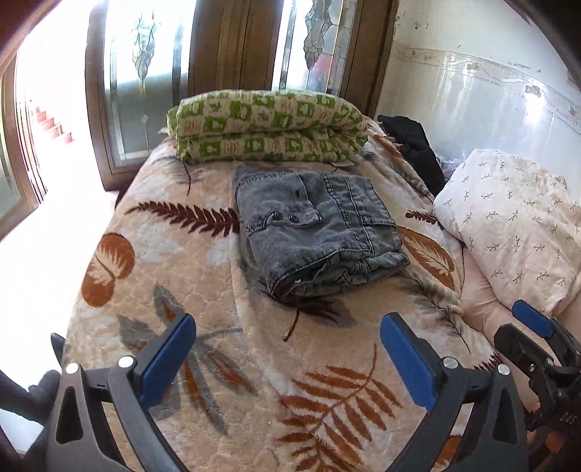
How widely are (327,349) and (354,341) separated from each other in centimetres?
3.5

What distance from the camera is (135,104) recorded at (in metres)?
0.78

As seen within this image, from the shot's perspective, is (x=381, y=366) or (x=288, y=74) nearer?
(x=381, y=366)

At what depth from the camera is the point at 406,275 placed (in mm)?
302

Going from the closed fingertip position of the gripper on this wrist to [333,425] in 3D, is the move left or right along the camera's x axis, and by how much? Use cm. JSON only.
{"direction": "right", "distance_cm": 4.4}

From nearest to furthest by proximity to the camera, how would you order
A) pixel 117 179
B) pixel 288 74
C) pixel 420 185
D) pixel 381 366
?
pixel 381 366, pixel 420 185, pixel 288 74, pixel 117 179

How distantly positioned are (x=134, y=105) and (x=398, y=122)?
1.25 m

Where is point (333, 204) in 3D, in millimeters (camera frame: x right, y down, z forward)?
(64, -62, 298)

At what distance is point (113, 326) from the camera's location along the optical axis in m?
0.18

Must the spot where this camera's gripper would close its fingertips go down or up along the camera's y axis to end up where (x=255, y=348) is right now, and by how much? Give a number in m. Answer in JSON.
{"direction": "down", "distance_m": 0.058}

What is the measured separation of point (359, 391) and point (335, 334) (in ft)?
0.23

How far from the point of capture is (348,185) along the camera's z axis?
1.091 ft

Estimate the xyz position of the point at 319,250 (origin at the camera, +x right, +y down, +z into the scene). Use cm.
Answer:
(3.4, 0.1, 22.8)

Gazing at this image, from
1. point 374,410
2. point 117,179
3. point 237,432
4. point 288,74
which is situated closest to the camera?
point 237,432

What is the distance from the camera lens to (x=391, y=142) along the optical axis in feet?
1.81

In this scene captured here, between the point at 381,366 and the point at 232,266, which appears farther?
the point at 232,266

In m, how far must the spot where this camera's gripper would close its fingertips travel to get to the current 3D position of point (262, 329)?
0.10

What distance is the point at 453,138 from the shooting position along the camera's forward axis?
1009mm

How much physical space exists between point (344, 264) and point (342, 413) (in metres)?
0.16

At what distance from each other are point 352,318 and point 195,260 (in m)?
0.20

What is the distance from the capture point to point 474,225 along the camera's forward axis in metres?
0.30

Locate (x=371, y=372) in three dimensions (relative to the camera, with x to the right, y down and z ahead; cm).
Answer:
(9.0, 13.2, 20.1)

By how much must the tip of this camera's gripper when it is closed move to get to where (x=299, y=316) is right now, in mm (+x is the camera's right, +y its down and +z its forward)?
(13, 40, 108)

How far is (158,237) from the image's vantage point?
0.918ft

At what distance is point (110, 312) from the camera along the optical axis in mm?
191

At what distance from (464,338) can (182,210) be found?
487 mm

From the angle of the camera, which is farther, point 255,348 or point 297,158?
point 297,158
